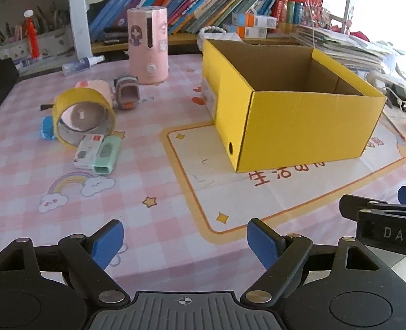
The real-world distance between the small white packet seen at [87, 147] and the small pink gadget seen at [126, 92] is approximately 13.1 cm.
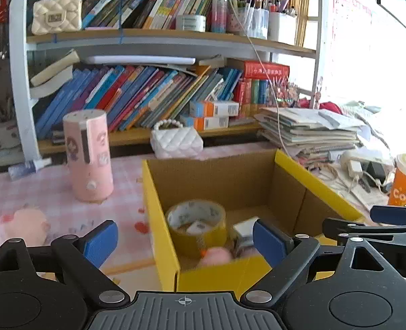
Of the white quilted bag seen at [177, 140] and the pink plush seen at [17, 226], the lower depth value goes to the pink plush.
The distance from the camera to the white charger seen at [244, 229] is 37.9 cm.
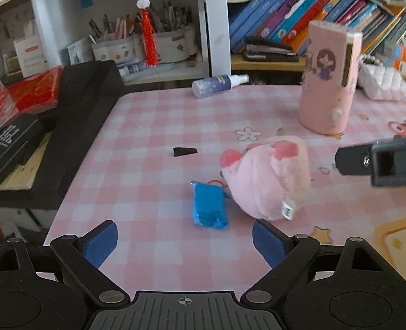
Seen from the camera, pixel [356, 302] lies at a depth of 5.2 cm.
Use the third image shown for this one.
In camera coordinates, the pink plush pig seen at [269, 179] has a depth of 20.8 cm.
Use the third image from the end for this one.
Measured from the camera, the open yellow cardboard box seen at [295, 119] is 28.8 cm away.
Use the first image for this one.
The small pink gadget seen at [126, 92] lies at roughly 40.1 cm from the camera.
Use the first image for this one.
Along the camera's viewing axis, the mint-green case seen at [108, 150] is 31.9 cm out.
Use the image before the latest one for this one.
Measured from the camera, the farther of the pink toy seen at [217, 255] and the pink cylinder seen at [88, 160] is the pink cylinder.
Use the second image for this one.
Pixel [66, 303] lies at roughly 5.1 cm from the camera.
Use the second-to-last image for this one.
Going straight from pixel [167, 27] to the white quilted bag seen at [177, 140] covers 33.0 cm.
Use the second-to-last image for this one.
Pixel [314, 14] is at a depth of 78.2 cm.
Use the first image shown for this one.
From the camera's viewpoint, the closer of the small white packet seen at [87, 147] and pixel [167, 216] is pixel [167, 216].
